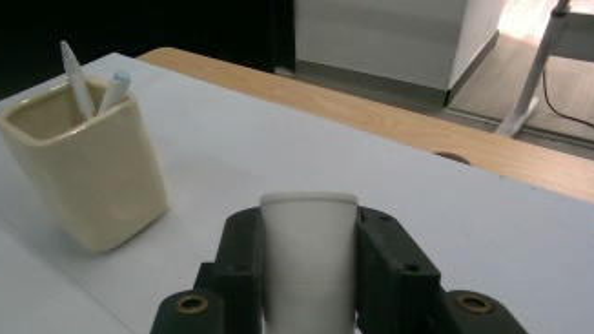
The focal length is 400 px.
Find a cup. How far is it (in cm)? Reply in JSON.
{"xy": [86, 159], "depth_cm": 26.2}
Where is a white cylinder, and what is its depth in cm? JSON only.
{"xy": [308, 218], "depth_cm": 9.0}
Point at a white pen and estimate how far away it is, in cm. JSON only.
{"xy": [73, 68], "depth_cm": 29.8}
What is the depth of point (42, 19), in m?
1.107
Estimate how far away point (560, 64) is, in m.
1.797
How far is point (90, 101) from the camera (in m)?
0.302
